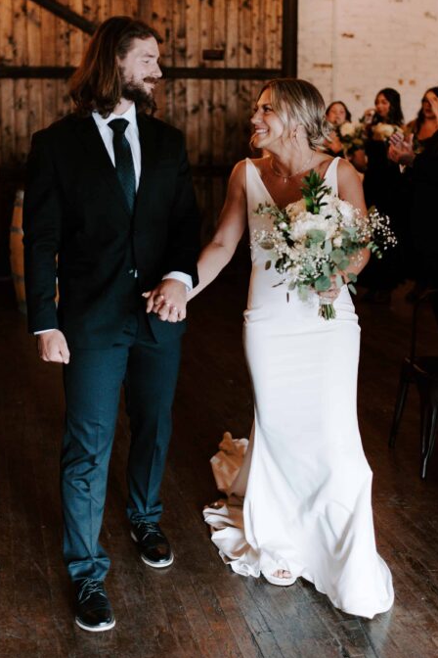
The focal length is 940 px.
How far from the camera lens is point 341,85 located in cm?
1004

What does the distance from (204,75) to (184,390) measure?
484 cm

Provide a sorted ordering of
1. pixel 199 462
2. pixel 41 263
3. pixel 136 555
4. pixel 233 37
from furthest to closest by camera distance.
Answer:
pixel 233 37
pixel 199 462
pixel 136 555
pixel 41 263

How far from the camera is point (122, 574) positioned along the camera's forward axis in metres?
3.38

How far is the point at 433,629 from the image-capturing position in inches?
119

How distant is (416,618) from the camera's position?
121 inches

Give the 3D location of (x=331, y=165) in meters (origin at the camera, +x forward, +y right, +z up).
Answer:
(3.24, 0.39, 0.57)

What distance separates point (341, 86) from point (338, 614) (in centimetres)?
784

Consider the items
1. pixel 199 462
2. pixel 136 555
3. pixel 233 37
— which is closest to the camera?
pixel 136 555

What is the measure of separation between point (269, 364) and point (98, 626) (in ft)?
3.30

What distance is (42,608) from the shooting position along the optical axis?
312 centimetres

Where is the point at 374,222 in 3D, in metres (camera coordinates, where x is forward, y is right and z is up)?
(3.09, 0.51, 0.35)

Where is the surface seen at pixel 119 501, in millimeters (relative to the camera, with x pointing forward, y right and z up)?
(4037, -421, -731)

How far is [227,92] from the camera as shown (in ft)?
31.3

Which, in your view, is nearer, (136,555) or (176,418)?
(136,555)

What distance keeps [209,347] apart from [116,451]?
2.10 m

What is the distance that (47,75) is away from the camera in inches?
358

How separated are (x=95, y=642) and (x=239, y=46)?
7612 millimetres

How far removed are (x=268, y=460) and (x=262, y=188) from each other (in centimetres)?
96

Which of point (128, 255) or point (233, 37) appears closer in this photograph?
point (128, 255)

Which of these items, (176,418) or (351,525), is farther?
(176,418)

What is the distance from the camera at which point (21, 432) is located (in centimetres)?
488

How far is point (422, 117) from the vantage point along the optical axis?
24.7 feet
